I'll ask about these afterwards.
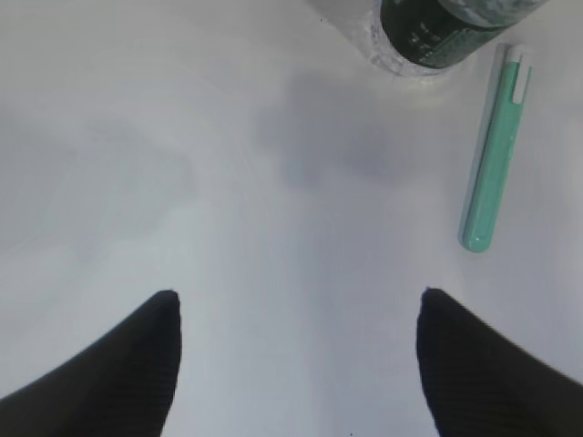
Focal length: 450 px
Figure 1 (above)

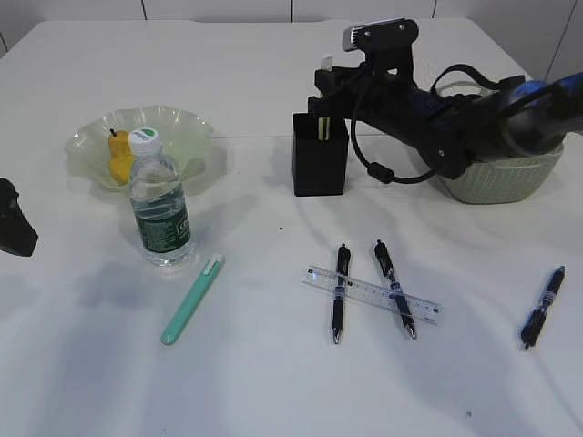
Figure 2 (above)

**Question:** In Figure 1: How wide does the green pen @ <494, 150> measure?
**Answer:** 1.6 centimeters, roughly.

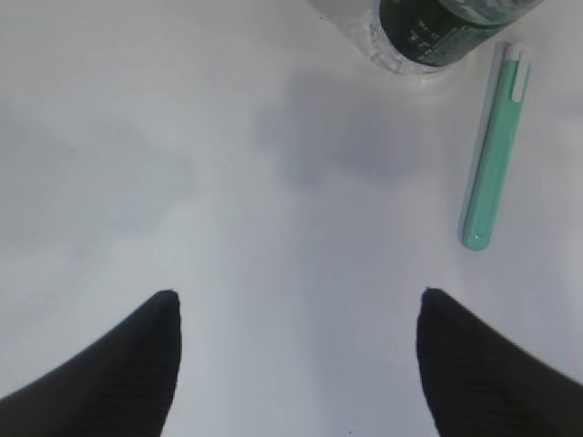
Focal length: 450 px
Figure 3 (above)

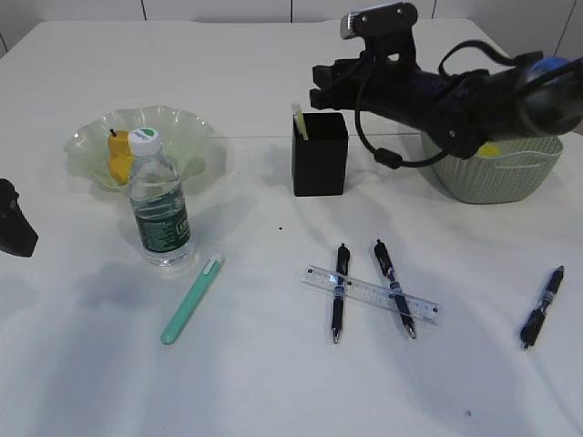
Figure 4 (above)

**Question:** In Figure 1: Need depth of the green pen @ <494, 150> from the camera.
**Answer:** That's 27.0 centimeters.

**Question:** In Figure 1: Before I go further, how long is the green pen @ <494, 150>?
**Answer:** Best guess, 12.6 centimeters.

